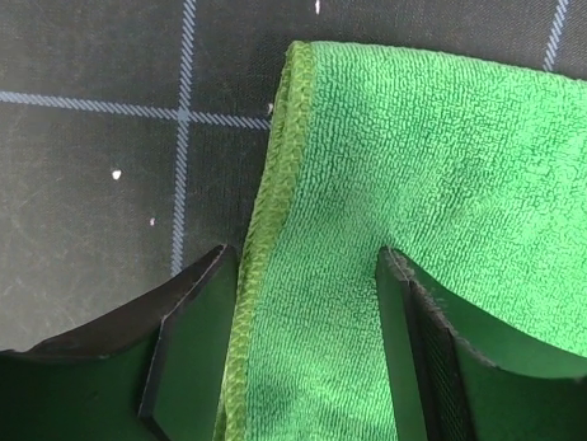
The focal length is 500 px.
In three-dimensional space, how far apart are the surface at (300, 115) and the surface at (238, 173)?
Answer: Approx. 1.5 inches.
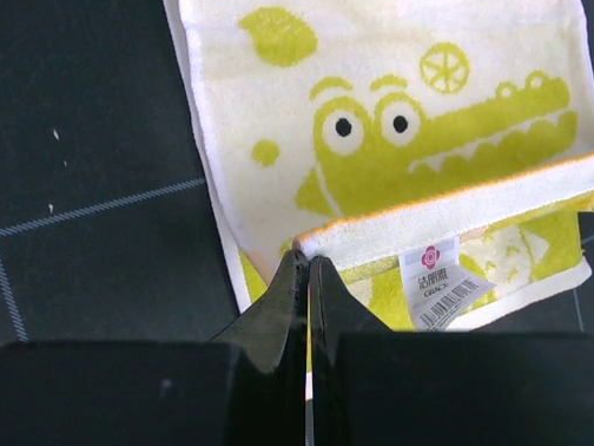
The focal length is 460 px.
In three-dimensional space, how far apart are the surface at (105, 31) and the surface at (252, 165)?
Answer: Approx. 3.5 inches.
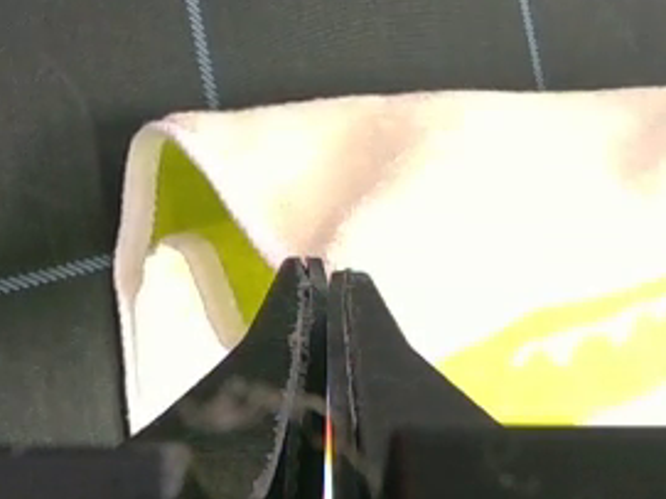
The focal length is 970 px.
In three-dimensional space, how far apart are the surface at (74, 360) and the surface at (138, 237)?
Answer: Approx. 1.1 inches.
